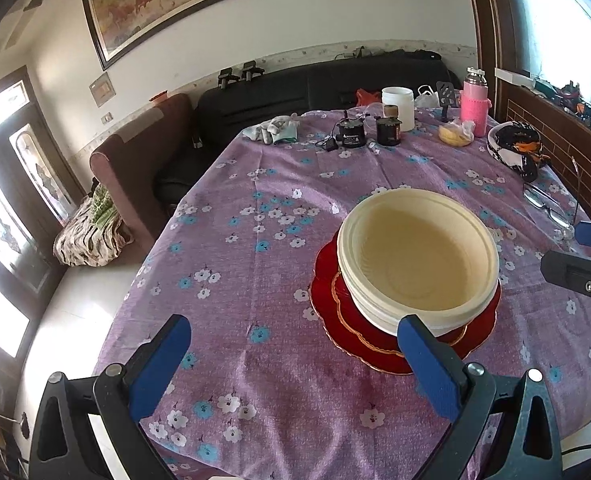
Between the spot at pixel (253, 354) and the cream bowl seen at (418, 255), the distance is 20.4 centimetres.
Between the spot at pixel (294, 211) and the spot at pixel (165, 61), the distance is 203.8 centimetres.
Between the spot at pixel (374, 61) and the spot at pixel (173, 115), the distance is 142.5 centimetres.
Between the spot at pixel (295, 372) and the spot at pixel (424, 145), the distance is 51.2 centimetres.
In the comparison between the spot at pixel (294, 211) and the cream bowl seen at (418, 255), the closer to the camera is the cream bowl seen at (418, 255).
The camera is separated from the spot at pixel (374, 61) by 121.8 centimetres.
